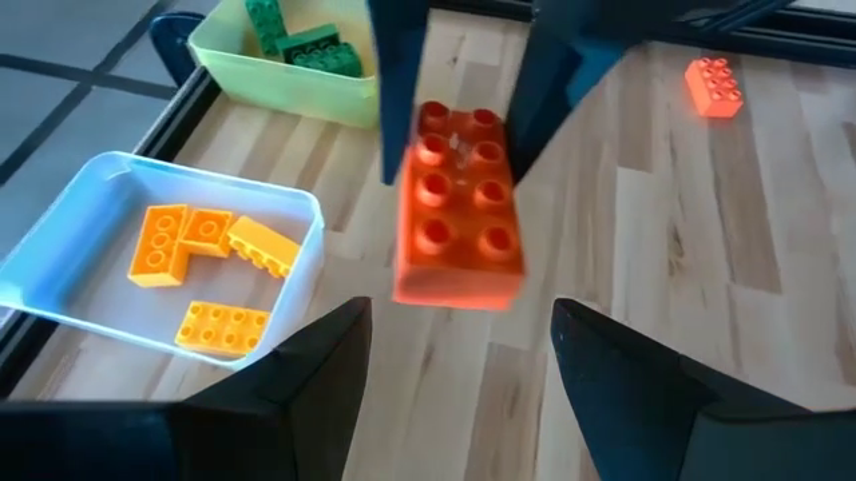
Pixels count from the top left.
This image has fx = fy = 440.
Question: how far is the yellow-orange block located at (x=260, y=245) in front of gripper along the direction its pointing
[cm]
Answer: 20.7 centimeters

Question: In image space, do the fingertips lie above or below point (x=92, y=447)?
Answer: above

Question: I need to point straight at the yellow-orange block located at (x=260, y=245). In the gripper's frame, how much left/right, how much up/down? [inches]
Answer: 5.4 inches left, 2.2 inches down

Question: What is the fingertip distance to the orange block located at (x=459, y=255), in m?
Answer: 0.017 meters

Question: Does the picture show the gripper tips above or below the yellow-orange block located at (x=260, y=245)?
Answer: below

